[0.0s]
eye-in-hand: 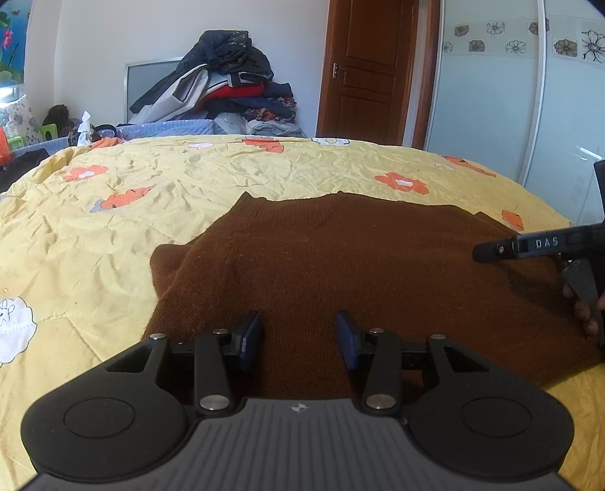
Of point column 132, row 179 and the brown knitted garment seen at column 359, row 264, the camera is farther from point column 132, row 179.
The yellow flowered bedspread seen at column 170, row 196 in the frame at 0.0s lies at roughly 11.9 inches from the camera.
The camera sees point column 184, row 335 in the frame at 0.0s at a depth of 4.8 inches.
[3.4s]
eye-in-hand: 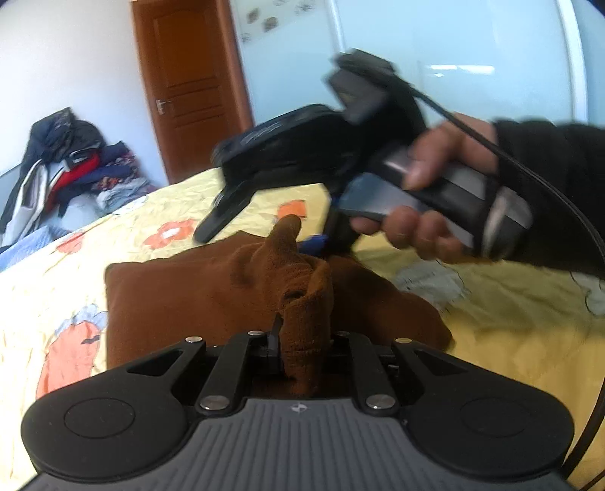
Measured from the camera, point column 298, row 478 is 1.5 inches away.
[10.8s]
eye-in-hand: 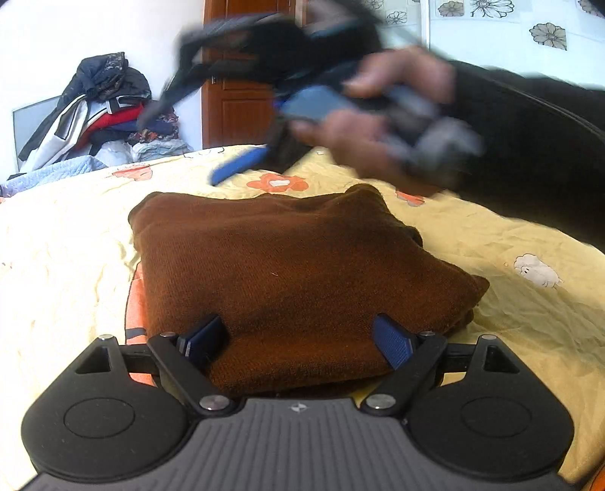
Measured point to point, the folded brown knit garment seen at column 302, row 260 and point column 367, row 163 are 2.6 inches apart.
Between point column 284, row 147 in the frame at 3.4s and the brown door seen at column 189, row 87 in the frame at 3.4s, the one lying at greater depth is the brown door seen at column 189, row 87 in the frame at 3.4s.
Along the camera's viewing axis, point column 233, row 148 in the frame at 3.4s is 6.0 inches out.
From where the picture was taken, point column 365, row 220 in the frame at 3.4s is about 6.6 inches away.
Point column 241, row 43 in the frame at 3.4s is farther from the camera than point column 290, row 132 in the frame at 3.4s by 39.4 inches.
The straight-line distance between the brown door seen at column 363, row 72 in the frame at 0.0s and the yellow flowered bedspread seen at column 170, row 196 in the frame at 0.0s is 92.3 inches.
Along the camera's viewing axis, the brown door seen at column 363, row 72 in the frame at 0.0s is 79.0 inches out.
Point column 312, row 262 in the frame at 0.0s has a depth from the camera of 7.3 inches.
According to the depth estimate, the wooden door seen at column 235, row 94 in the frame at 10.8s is 80.5 inches from the camera.
